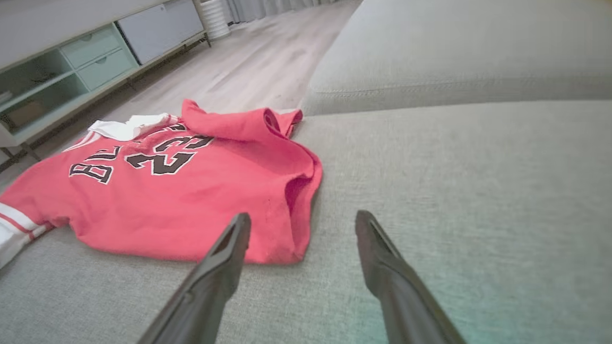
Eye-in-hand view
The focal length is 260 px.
Q1. Tell me the distance from the camera to the jersey at column 171, row 194.
A. 12 centimetres
B. 22 centimetres
A1. B

Q2. Range to the surface at column 198, row 43?
A. 300 centimetres
B. 1420 centimetres
C. 3087 centimetres
D. 653 centimetres
A2. A

Q3. Need to know if the surface at column 495, row 295 is further from the camera than the surface at column 154, row 2.
A. Yes
B. No
A3. B

Q4. Tell me whether the surface at column 246, row 17 is closer to the camera than the surface at column 8, row 155.
A. No
B. Yes
A4. A

Q5. the depth at the surface at column 418, row 182?
A. 39 centimetres
B. 18 centimetres
A5. B

Q6. depth from camera for the surface at column 471, row 142
A. 11 centimetres
B. 20 centimetres
C. 6 centimetres
A6. B

